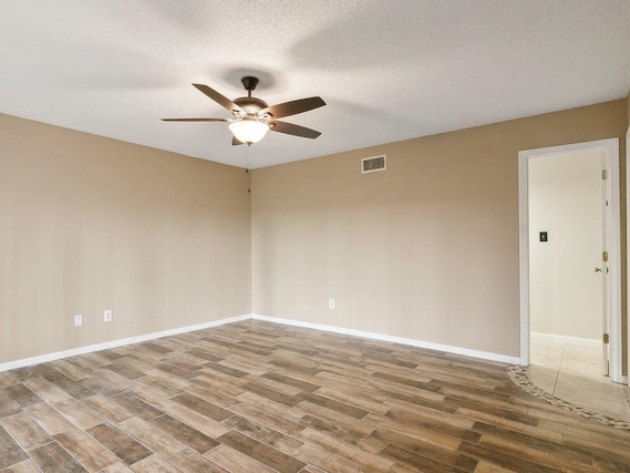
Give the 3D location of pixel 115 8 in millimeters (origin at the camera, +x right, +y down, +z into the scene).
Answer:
(-1061, -1213, 1886)

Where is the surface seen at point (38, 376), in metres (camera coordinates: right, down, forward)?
(-2.54, 1.28, 3.22)

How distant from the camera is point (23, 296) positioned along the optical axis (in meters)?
3.48

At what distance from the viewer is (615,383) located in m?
3.14

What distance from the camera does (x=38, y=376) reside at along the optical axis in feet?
10.6

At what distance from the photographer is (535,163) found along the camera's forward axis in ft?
14.9

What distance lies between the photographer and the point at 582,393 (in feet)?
9.71

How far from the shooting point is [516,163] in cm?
367

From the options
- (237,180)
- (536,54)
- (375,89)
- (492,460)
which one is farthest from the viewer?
(237,180)

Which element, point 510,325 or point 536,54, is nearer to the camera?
point 536,54

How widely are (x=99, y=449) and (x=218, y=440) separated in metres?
0.69

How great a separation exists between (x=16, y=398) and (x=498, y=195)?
15.3 feet

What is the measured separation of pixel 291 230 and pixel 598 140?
3719 mm

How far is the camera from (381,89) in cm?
295

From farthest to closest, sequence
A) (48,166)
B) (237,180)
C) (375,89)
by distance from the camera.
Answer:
(237,180)
(48,166)
(375,89)

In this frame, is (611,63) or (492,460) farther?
(611,63)

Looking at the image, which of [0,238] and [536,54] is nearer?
[536,54]

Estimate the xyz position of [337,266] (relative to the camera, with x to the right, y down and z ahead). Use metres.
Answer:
(0.30, 0.41, 5.01)

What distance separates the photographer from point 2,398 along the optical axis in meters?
2.76

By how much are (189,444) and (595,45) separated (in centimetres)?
354

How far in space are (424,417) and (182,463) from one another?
1.60m

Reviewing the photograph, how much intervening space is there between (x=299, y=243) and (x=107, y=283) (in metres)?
2.57

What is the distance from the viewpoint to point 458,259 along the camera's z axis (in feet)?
13.2
